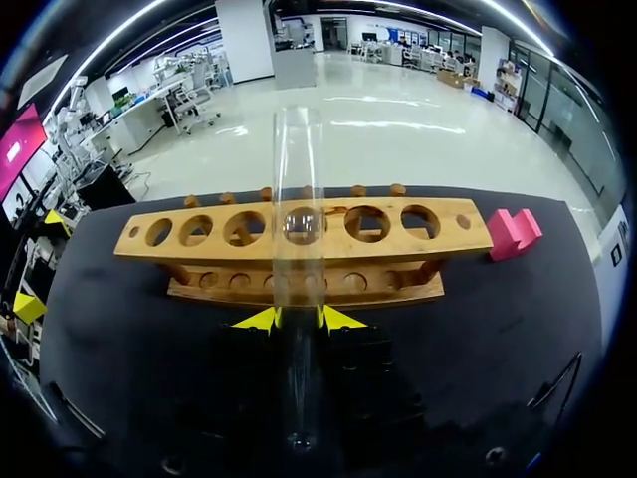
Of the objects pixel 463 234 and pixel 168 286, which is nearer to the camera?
pixel 463 234

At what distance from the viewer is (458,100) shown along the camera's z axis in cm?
270.6

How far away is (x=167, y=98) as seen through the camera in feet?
6.94

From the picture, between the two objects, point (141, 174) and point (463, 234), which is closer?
point (463, 234)

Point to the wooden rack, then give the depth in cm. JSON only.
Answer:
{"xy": [460, 240], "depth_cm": 8.5}

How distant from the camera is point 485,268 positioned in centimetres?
15.3

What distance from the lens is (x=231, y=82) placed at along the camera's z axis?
12.007ft

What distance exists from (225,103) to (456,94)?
4726 millimetres

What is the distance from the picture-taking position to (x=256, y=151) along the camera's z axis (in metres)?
1.76

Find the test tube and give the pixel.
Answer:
(300,149)

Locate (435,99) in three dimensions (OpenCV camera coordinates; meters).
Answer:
(2.264, -2.318, 2.601)

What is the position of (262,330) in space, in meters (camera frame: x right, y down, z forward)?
(-0.019, 0.043, 0.083)

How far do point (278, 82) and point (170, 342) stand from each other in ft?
12.20

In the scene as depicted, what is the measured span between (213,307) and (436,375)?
7.43 inches

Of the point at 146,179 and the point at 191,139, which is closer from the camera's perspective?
the point at 146,179

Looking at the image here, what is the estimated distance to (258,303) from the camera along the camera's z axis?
0.15 meters

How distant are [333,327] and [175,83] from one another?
374.4 centimetres

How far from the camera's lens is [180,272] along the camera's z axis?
152 mm

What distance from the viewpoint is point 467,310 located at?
0.13 m
